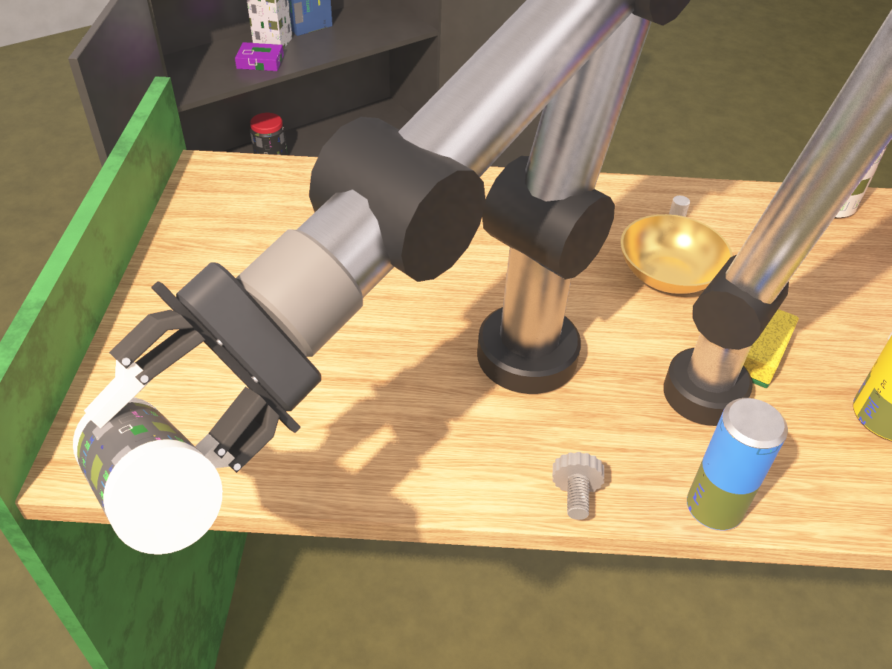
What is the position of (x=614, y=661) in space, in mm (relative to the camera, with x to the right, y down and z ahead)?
(307, 598, 1521)

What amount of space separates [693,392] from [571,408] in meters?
0.124

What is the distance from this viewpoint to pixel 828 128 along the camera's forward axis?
62.1cm

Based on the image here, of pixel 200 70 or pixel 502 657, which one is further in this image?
pixel 200 70

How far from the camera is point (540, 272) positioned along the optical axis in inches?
30.73

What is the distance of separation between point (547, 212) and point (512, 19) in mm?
182

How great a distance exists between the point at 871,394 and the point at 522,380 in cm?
34.9

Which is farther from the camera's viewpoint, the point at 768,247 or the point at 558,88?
the point at 768,247

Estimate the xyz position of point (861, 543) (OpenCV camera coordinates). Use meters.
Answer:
(0.381, 0.191, 0.764)

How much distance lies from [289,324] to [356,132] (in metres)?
0.143

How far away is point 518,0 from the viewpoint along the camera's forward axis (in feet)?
6.168

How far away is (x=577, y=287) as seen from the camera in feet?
3.263

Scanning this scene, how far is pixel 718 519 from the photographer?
75.1cm

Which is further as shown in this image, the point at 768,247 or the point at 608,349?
the point at 608,349

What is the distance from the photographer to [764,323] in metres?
0.750

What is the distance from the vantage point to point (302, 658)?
4.944 feet

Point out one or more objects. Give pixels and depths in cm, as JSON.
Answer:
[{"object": "bottle", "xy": [149, 479], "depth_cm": 43.1}, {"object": "can", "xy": [736, 463], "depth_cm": 69.4}]

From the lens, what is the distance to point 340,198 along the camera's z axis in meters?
0.548
